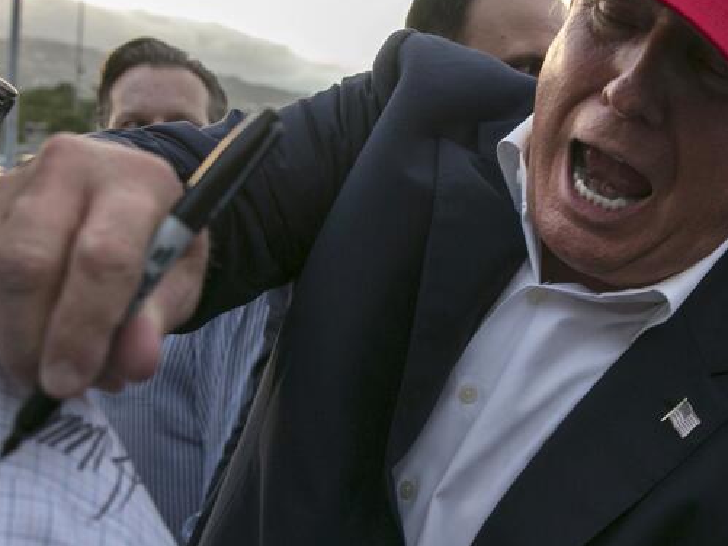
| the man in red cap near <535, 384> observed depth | 739 mm |
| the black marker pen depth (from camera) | 411 mm |
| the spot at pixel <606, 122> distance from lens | 768 mm |
